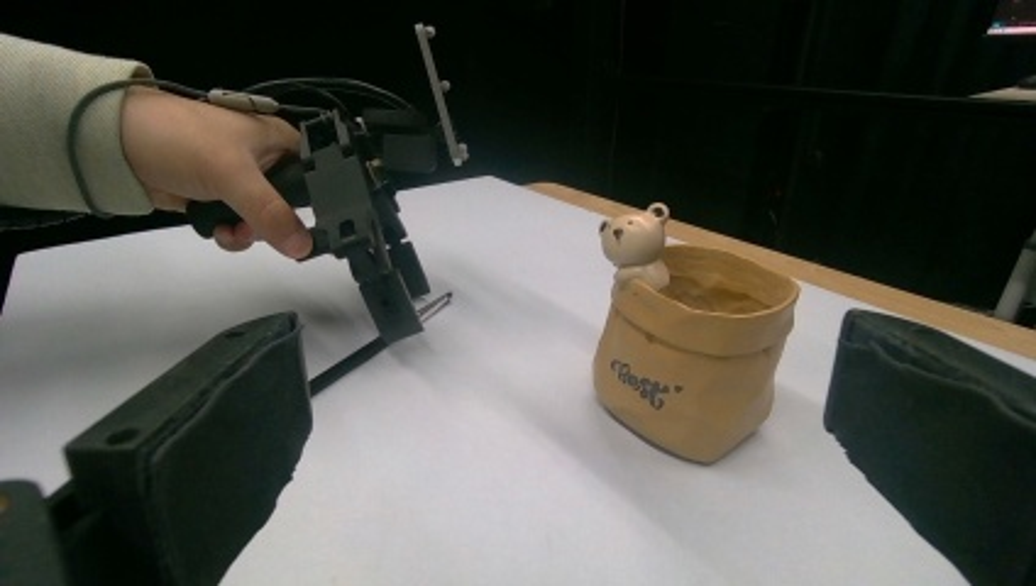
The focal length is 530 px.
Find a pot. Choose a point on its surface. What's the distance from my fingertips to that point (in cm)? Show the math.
Where the fingertips would meet: at (559, 323), depth ~ 11.2 cm
Pot: at (692, 367), depth ~ 21.9 cm
Ahead = object depth - fingertip depth = 21.9 - 11.2 = 10.7 cm
Right of the fingertips ~ 6.4 cm
Down from the fingertips ~ 2.4 cm
Total distance = sqrt(ahead**2 + right**2 + down**2) = sqrt(10.7**2 + 6.4**2 + 2.4**2) = 12.7 cm
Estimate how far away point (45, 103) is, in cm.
25.9
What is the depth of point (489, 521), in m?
0.210
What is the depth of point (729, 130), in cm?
155.1
